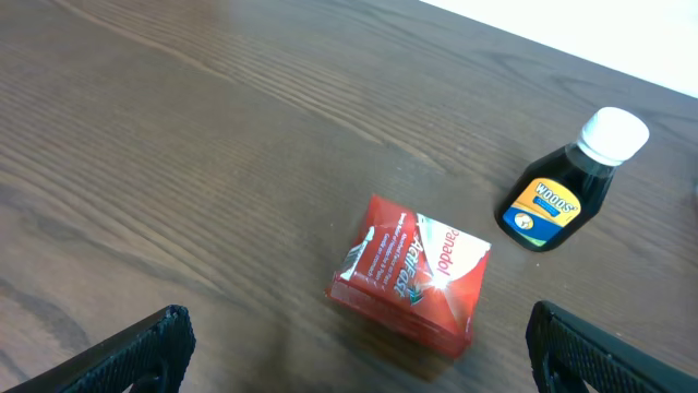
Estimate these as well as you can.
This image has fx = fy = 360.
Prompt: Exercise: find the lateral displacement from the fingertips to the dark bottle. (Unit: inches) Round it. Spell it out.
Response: Five inches right

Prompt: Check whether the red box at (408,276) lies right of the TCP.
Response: Yes

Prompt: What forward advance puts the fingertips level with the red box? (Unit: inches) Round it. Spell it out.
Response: Four inches

